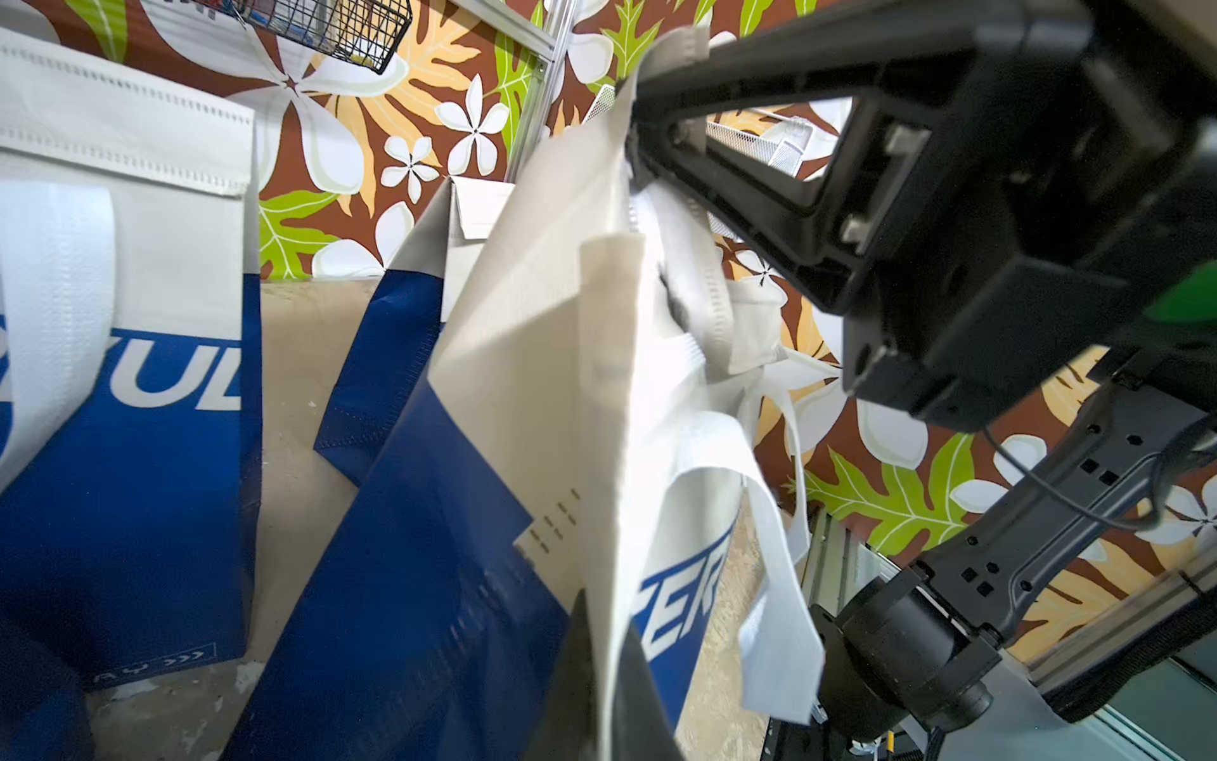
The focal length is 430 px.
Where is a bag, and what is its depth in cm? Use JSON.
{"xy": [128, 204], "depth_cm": 15.2}
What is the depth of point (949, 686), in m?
0.293
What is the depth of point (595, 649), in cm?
7.3
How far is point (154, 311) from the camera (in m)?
0.163
